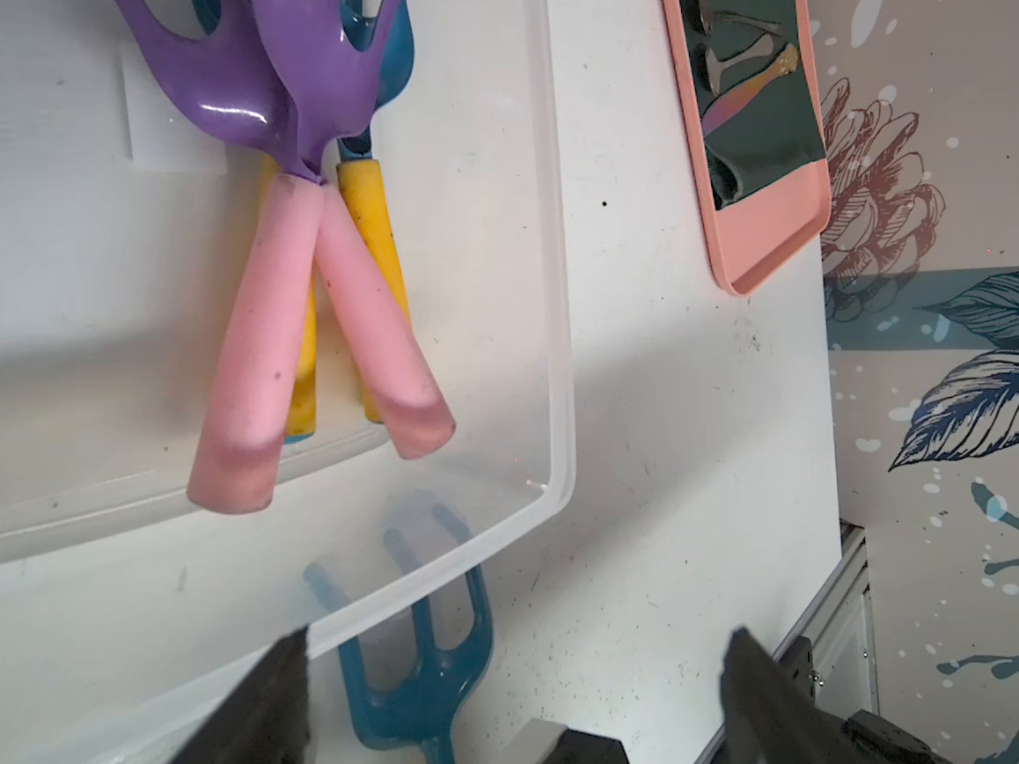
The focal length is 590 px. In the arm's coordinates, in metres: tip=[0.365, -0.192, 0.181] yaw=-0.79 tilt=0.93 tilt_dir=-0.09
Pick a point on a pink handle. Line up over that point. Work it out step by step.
Pink handle: at (236, 467)
Where the gripper would land: (224, 518)
Error right in the image ≈ 0.001 m
Error up in the image ≈ 0.015 m
Image right, in the arm's axes = (cos(yaw), sin(yaw)) = (cos(-0.79), sin(-0.79)) = (0.704, -0.710)
Image up, in the arm's axes = (-sin(yaw), cos(yaw)) = (0.710, 0.704)
Move = error right * image right + error up * image up = 0.001 * (0.704, -0.710) + 0.015 * (0.710, 0.704) = (0.011, 0.010) m
Goal = tip + move = (0.365, -0.192) + (0.011, 0.010) = (0.376, -0.182) m
Distance to move = sqrt(0.011^2 + 0.010^2) = 0.015 m
Lined up before moving (within 0.02 m)? 0.015 < 0.02, so yes
